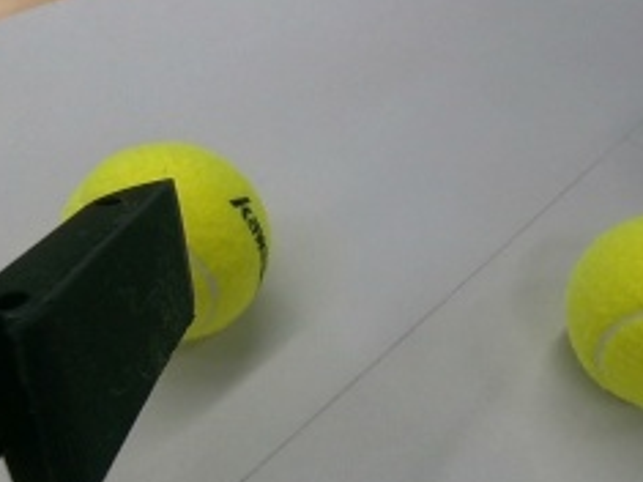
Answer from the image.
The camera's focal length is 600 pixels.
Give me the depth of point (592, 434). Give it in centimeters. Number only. 19.3
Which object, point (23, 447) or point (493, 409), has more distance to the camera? point (493, 409)
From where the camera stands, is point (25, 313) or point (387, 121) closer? point (25, 313)
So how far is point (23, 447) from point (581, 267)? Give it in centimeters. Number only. 17.0
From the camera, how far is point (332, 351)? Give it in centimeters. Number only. 21.8
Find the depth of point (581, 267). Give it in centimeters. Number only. 19.0
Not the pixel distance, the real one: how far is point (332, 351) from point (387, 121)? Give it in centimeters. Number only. 13.5
